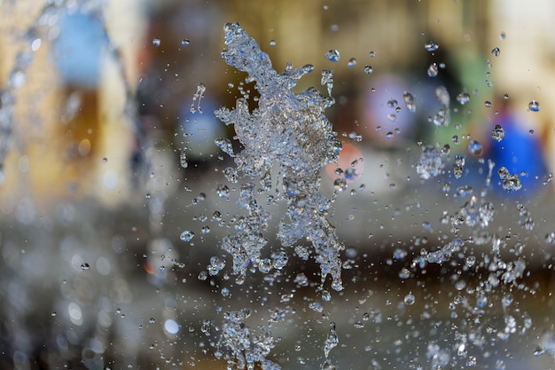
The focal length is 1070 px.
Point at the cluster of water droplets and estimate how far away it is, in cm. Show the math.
Location: (286, 151)
Edges: (236, 23), (337, 289)
Size in the image = √((337 - 236)² + (289 - 23)²) = 285 px
Real size ≈ 25.0 cm
Depth = focal length · real size / size in the image = 1070 · 25.0 / 285 = 93.9 cm
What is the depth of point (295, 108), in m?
0.936
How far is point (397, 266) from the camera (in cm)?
97.5
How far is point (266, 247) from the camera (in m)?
0.951
